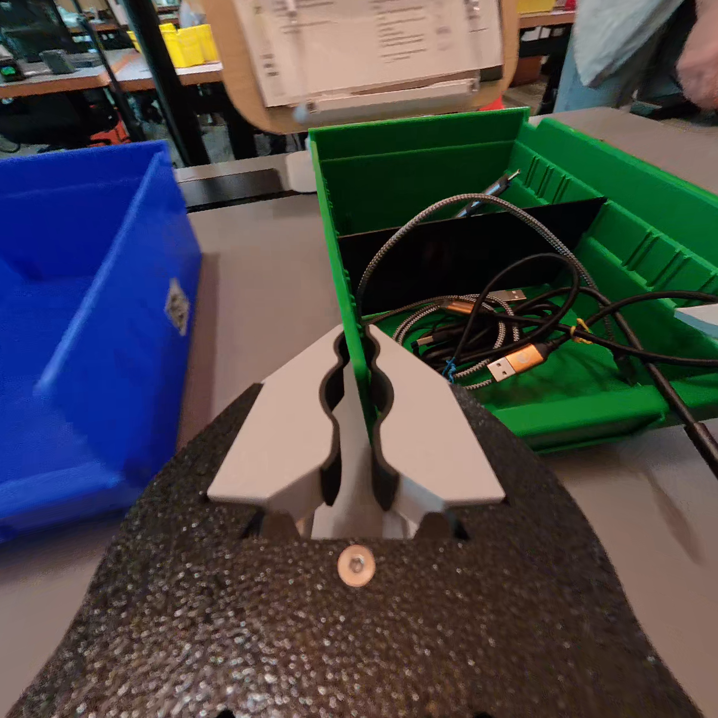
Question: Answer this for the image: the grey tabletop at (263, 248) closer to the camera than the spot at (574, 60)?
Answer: yes

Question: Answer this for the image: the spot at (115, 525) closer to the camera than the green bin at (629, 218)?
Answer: yes

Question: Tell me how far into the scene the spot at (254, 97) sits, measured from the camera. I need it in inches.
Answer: Looks like 12.2 in.

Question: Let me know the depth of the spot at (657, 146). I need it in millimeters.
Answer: The camera is 477 mm from the spot at (657, 146).

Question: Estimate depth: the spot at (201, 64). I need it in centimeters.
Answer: I'd say 128.9 cm.

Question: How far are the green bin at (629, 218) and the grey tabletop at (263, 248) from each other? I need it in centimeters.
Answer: roughly 32.3 cm

